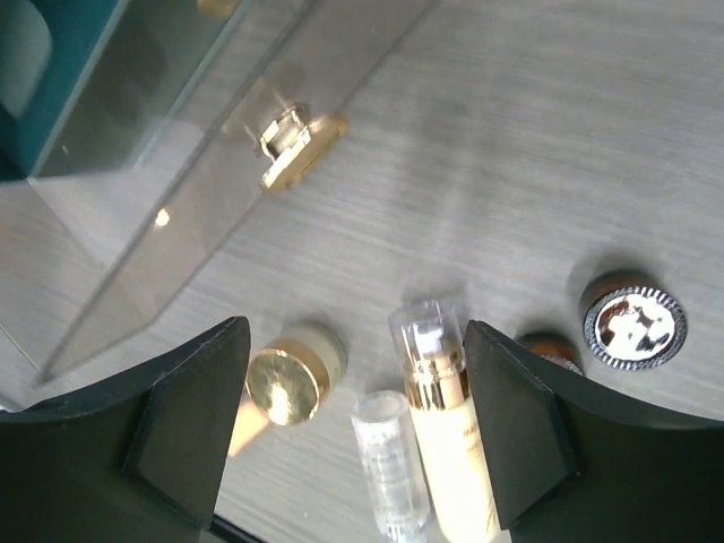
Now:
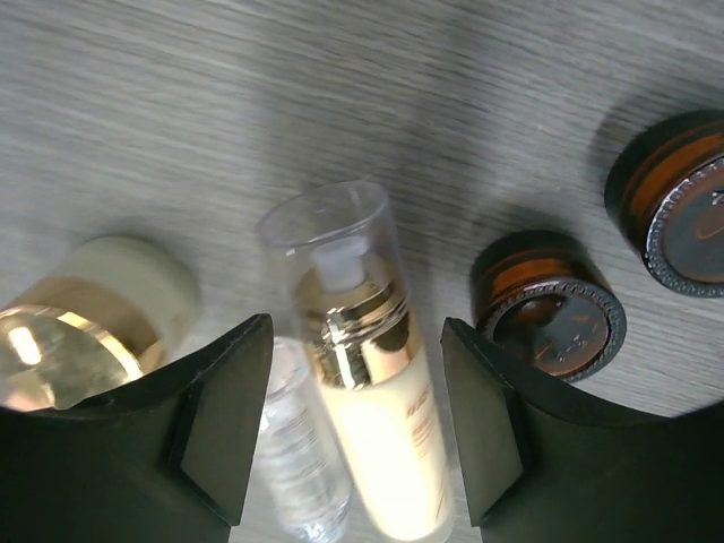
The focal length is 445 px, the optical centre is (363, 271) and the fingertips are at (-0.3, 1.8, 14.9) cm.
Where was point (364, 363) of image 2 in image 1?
[438, 394]
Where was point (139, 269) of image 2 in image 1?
[321, 340]
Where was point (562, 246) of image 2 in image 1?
[558, 341]
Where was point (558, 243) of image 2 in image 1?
[556, 340]
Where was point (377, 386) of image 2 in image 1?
[445, 410]
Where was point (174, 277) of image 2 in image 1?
[336, 348]
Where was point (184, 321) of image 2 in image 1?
[339, 373]
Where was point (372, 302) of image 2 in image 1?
[444, 360]
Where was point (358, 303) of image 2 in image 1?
[436, 360]
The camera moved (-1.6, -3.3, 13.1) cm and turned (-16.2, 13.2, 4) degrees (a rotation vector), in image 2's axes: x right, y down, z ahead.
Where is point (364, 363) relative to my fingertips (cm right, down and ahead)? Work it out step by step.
In image 1: (438, 394)
Lens distortion: small
With the camera's turn undone = (438, 394) rotated by (16.2, -13.2, -4) degrees = (337, 262)
Shift in y = 262 - 363 = -101 px
Pixels from centre = 262 - 271 = -9 px
Depth = (focal length · move down - pixels from centre · move ahead) / shift = (445 · (-3.3) - (-9) · 13.1) / (-101) = (-1468.5 - (-117.9)) / (-101) = -1350.6 / (-101) = 13.4 cm
Right of the camera = (x - centre x) · depth / focal length = (364 - 363) · 13.4 / 445 = 0.0 cm
Down from the camera = (y - centre y) · depth / focal length = (363 - 271) · 13.4 / 445 = 2.8 cm
Offset = (right, down, depth) - fingertips = (0.0, 2.8, 13.4) - (-0.3, 1.8, 14.9) = (0.3, 1.0, -1.5) cm
Between the fingers? yes
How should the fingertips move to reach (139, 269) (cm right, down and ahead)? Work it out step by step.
In image 1: (321, 340)
Lens distortion: small
With the camera's turn undone = (321, 340) rotated by (16.2, -13.2, -4) degrees = (214, 220)
Shift in x = 214 - 139 = 75 px
Pixels from centre = 214 - 363 = -149 px
Depth = (focal length · move right - pixels from centre · move ahead) / shift = (445 · (-1.6) - (-149) · 13.1) / 75 = (-712 - (-1951.9)) / 75 = 1239.9 / 75 = 16.5 cm
Right of the camera = (x - centre x) · depth / focal length = (139 - 363) · 16.5 / 445 = -8.3 cm
Down from the camera = (y - centre y) · depth / focal length = (269 - 271) · 16.5 / 445 = -0.1 cm
Offset = (right, down, depth) - fingertips = (-8.3, -0.1, 16.5) - (-0.3, 1.8, 14.9) = (-8.0, -1.9, 1.6) cm
Between the fingers? no
